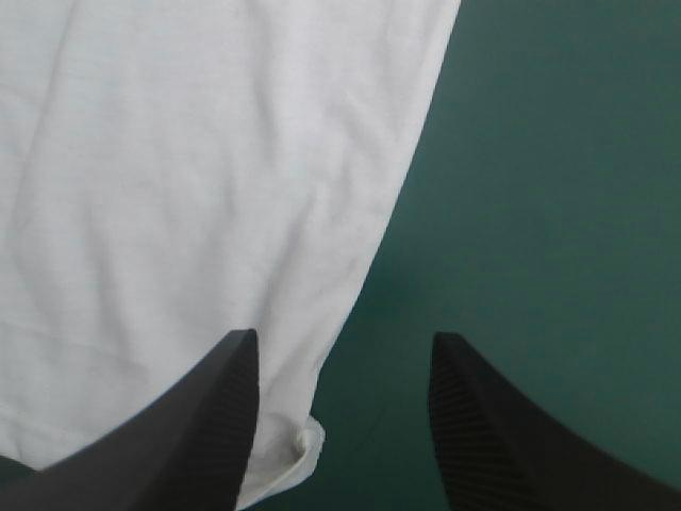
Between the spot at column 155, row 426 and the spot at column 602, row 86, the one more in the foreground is the spot at column 155, row 426.
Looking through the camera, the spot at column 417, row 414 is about 23.2 centimetres away.
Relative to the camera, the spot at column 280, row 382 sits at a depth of 22.8 centimetres.
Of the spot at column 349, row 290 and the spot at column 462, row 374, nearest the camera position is the spot at column 462, row 374.
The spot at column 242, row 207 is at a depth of 21.9 centimetres.
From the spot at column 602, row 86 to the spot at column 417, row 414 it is 16.5 centimetres.
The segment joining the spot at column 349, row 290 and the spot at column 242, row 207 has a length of 5.8 centimetres.
